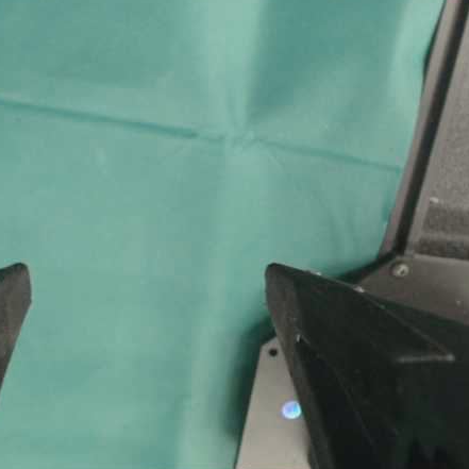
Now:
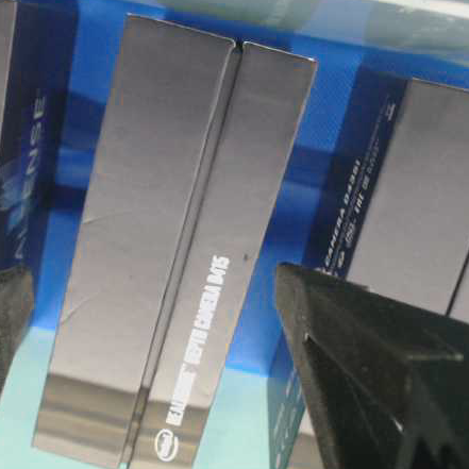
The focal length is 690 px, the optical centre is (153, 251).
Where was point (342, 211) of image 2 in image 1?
out of view
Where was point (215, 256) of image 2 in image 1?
out of view
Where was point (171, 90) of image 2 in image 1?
out of view
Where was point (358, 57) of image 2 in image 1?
out of view
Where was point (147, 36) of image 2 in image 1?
out of view
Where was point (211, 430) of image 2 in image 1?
out of view
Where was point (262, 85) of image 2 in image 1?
out of view
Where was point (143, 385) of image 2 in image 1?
out of view
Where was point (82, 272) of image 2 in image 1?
out of view
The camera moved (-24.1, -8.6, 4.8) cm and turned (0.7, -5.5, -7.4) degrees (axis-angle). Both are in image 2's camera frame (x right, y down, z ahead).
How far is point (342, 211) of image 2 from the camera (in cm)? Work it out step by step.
Match in image 1: out of view, so can't triangulate
Depth by eye ~ 23.0 cm
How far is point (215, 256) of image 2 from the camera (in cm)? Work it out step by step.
Match in image 1: out of view, so can't triangulate
Depth by eye ~ 20.4 cm
